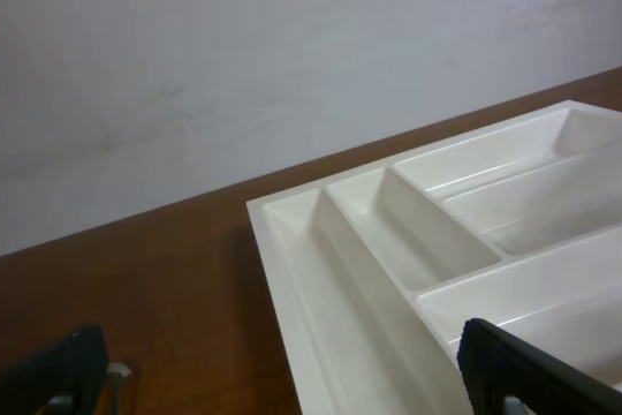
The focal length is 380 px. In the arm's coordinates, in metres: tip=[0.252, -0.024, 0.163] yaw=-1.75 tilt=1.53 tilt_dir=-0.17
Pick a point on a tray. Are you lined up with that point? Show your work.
Tray: pixel (395, 246)
Going straight down, the gripper lands: below the picture
Error right in the picture ≈ 0.079 m
Error up in the picture ≈ 0.256 m
Picture right, in the arm's axes = (cos(yaw), sin(yaw)) = (cos(-1.75), sin(-1.75)) = (-0.178, -0.984)
Picture up, in the arm's axes = (-sin(yaw), cos(yaw)) = (0.984, -0.178)
Move = error right × picture right + error up × picture up = 0.079 × (-0.178, -0.984) + 0.256 × (0.984, -0.178) = (0.238, -0.123) m
Goal = tip + move = (0.252, -0.024) + (0.238, -0.123) = (0.490, -0.147) m
Length of the move = √(0.238² + (-0.123)²) = 0.268 m
Lined up (within 0.02 m)? 0.268 ≥ 0.02, so no
